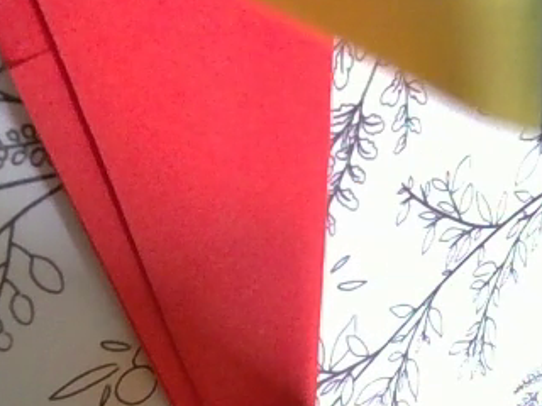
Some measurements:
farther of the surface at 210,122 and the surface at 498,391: the surface at 498,391
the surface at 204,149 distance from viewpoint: 7 centimeters
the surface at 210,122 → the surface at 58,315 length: 3 centimeters
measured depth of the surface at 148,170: 7 centimeters
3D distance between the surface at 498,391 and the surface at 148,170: 9 centimeters
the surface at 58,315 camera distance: 7 centimeters
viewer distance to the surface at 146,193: 7 centimeters
